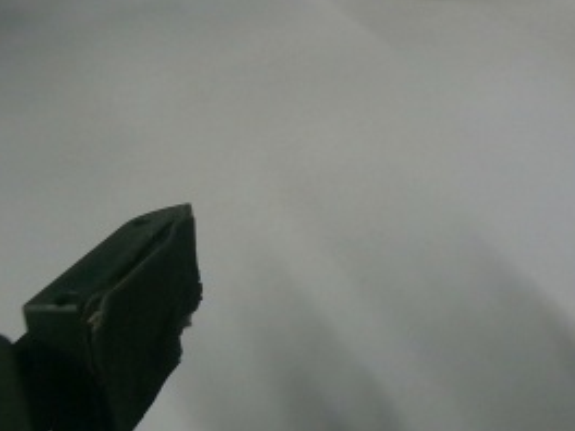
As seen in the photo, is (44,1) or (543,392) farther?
(44,1)

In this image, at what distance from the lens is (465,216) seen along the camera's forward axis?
0.19 metres

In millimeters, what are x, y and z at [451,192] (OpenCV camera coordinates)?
(71, -10, 198)

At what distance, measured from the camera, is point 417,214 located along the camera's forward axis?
0.633ft

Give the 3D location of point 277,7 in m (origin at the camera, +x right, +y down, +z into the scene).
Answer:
(-0.005, -0.130, 0.295)

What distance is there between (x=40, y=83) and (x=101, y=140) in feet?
0.21

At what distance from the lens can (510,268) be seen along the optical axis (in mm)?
174

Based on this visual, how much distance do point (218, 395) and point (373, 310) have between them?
0.06 m

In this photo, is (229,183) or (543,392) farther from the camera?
(229,183)

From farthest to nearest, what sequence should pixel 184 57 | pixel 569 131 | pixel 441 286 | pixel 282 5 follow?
pixel 282 5 > pixel 184 57 > pixel 569 131 > pixel 441 286

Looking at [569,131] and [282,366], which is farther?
[569,131]

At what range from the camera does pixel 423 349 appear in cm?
16.0

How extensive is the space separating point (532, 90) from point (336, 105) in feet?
0.34

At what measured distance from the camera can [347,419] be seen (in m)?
0.15

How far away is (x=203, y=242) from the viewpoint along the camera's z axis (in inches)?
7.70

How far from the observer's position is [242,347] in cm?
16.8

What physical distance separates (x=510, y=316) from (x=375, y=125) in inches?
4.31

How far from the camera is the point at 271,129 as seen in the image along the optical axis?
0.757 feet

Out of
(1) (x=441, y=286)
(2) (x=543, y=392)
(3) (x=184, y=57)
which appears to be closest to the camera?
(2) (x=543, y=392)

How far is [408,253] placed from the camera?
0.18 m

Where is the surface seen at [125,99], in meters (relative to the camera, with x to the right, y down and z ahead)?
(-0.082, -0.060, 0.253)

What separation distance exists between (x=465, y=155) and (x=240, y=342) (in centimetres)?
12.8

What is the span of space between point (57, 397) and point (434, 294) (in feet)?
0.44
